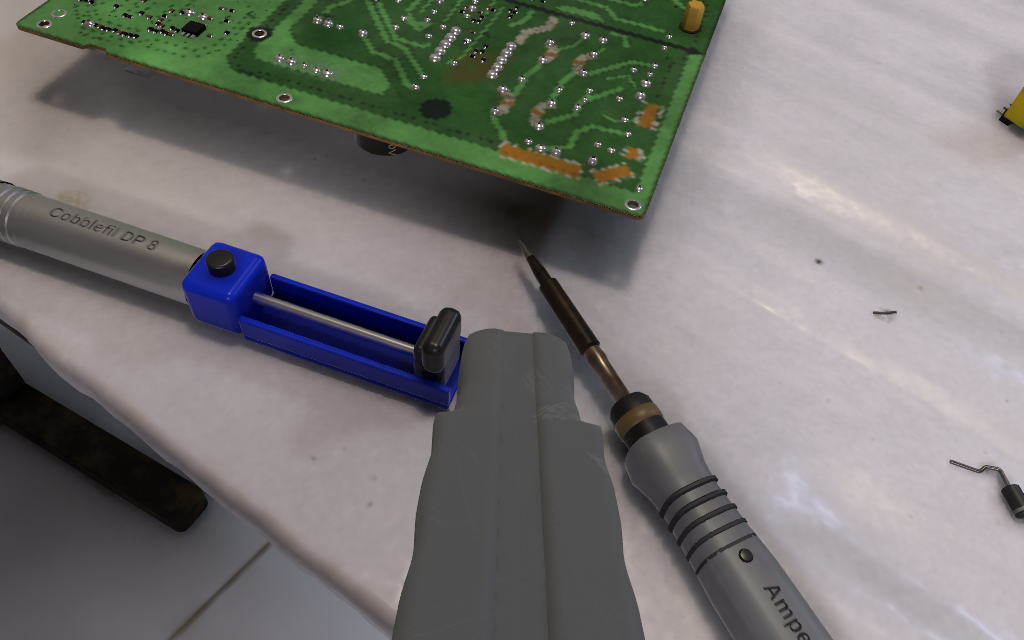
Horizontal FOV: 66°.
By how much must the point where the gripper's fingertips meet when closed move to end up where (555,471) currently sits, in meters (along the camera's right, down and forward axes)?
(0.006, 0.012, -0.054)

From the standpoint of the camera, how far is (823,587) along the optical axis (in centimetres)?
21.5

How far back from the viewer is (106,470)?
26.62 inches

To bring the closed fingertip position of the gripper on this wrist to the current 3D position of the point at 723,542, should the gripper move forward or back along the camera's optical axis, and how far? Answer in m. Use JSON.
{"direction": "forward", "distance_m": 0.034}

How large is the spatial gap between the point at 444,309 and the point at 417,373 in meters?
0.021

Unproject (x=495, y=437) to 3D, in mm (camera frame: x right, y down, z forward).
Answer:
(-3, 18, 122)

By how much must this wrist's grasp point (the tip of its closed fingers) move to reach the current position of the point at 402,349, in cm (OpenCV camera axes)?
(-3.4, -0.1, 7.2)

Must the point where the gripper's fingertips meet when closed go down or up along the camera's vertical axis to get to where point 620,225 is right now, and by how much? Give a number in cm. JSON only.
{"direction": "up", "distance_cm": 4.5}

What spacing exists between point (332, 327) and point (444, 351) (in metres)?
0.042

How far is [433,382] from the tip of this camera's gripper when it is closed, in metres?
0.070

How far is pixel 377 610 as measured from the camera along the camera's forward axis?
204 millimetres

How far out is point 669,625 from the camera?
20.6 centimetres

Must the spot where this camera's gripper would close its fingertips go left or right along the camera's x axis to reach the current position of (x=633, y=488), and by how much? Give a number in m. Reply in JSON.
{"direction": "right", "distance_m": 0.035}

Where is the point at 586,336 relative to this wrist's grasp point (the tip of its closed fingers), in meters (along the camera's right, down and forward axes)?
(0.023, -0.005, 0.077)

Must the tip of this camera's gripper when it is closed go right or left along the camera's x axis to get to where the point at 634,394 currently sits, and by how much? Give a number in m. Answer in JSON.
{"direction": "right", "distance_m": 0.035}

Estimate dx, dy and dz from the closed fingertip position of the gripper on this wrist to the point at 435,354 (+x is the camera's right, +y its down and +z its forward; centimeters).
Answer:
(-2.2, 0.0, 5.5)

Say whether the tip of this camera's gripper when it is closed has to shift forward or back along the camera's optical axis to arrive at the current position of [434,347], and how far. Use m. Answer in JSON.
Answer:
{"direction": "forward", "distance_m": 0.054}

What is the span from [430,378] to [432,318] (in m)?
0.018

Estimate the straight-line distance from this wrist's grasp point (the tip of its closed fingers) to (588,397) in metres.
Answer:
0.084

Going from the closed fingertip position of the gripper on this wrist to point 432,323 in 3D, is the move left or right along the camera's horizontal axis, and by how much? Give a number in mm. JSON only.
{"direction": "left", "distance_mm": 24}
